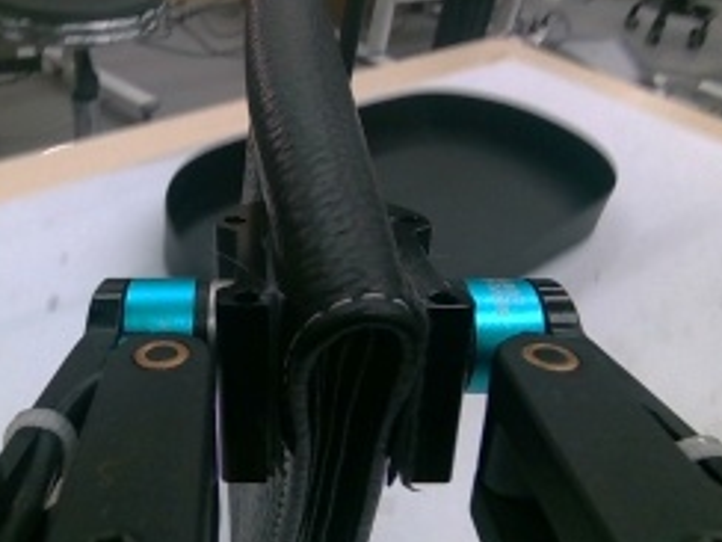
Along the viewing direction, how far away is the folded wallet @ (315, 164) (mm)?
The camera is 96 mm from the folded wallet @ (315, 164).
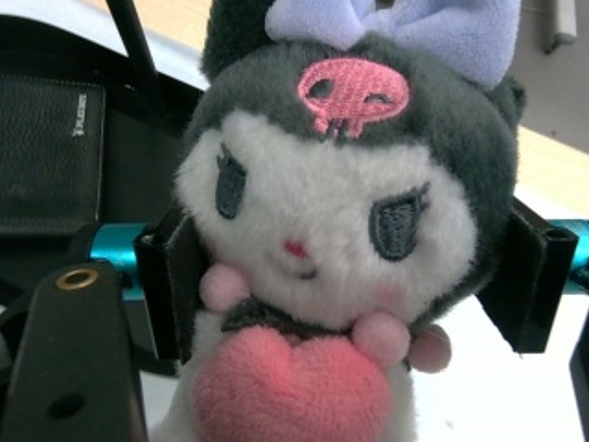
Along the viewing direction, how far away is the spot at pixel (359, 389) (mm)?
The camera is 68 mm from the spot at pixel (359, 389).
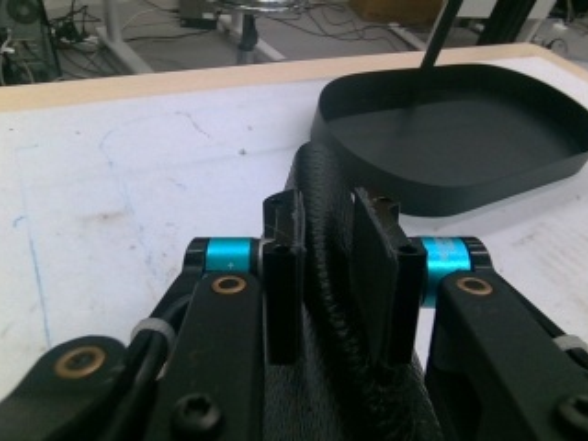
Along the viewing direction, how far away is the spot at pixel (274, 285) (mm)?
The camera is 83 mm from the spot at pixel (274, 285).
